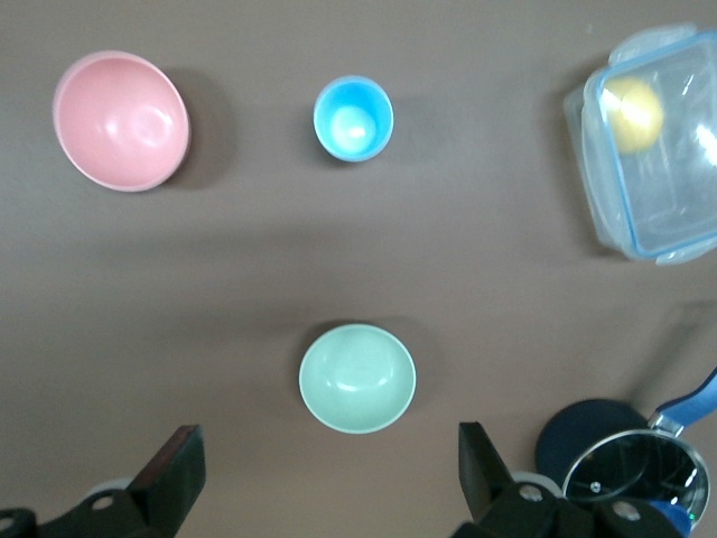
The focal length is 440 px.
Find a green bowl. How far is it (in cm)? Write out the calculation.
Position in the image: (356, 374)
Edges: (299, 378), (415, 378)
Size in pixels = 415 − 299 = 116 px
True size ≈ 14.2 cm
Depth = focal length × true size ÷ size in pixels = 440 × 14.2 ÷ 116 = 53.9 cm
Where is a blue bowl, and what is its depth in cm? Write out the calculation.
Position in the image: (352, 109)
Edges: (314, 118), (392, 118)
Size in pixels = 392 − 314 = 78 px
True size ≈ 8.3 cm
Depth = focal length × true size ÷ size in pixels = 440 × 8.3 ÷ 78 = 46.8 cm
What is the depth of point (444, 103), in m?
0.488
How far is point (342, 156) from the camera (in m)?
0.468
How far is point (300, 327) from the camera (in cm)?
54.3
